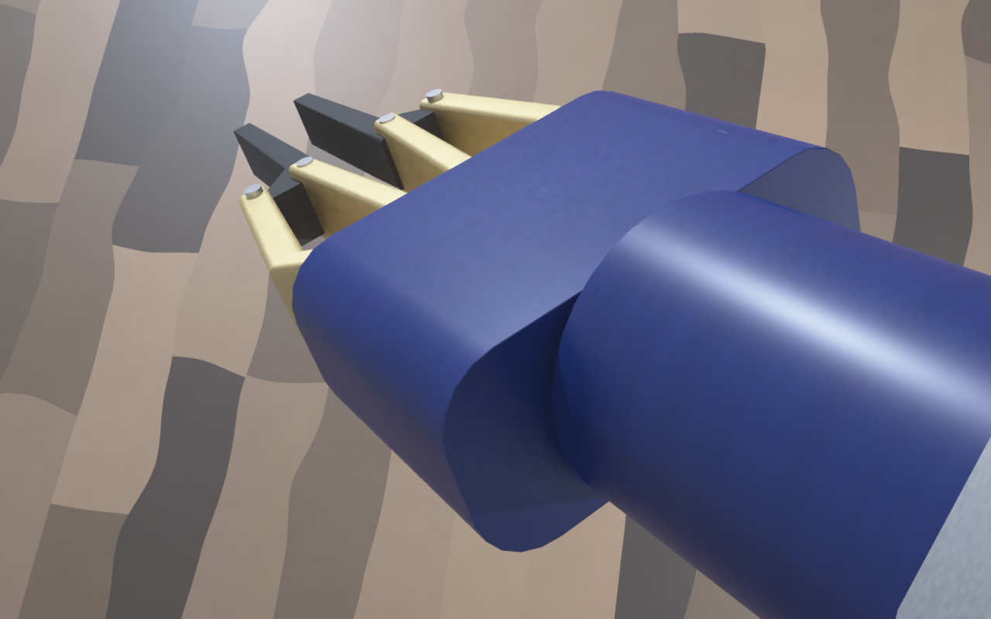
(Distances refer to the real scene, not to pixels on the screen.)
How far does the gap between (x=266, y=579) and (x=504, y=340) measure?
20.90 inches

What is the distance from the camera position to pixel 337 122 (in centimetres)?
29.2

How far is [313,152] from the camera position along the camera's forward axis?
72.3 centimetres

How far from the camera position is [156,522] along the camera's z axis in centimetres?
64.9

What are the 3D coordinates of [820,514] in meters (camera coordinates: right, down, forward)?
(0.036, 0.023, 0.116)

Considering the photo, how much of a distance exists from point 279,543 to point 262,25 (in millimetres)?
368

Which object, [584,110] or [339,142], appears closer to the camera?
[584,110]

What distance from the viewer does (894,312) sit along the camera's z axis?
0.122 m

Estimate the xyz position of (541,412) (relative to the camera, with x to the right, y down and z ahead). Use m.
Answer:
(0.007, 0.016, 0.163)

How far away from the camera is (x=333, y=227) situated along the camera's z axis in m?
0.262

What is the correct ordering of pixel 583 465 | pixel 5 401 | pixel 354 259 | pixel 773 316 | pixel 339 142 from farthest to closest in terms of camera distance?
pixel 5 401 → pixel 339 142 → pixel 354 259 → pixel 583 465 → pixel 773 316

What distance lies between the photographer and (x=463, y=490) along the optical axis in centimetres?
16.0

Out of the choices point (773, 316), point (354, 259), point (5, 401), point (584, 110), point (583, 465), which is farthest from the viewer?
point (5, 401)

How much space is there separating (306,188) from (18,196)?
0.531 meters

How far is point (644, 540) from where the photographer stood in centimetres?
64.9

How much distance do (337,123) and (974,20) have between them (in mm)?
631

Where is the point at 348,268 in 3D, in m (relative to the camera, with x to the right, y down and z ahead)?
(-0.027, -0.007, 0.189)

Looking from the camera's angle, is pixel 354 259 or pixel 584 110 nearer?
pixel 354 259

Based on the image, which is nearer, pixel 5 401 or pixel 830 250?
pixel 830 250

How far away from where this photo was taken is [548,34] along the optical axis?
2.467 feet

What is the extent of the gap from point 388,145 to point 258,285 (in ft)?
1.457

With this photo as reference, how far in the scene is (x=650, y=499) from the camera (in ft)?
0.472
